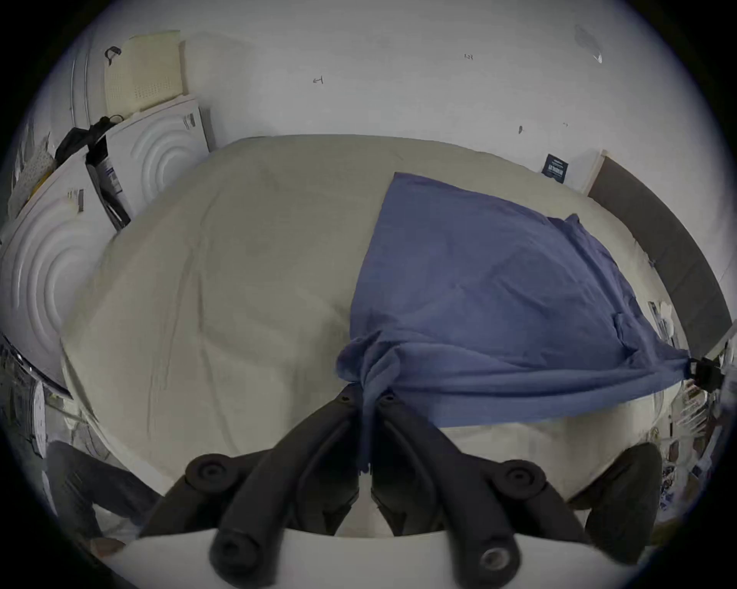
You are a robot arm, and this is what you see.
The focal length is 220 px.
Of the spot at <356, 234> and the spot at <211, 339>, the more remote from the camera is the spot at <356, 234>.
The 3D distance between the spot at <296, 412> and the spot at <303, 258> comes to 182 mm.
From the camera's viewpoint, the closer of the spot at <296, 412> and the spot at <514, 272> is the spot at <296, 412>.
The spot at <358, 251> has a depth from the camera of 278 mm.
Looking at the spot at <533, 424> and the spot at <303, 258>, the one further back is the spot at <303, 258>.
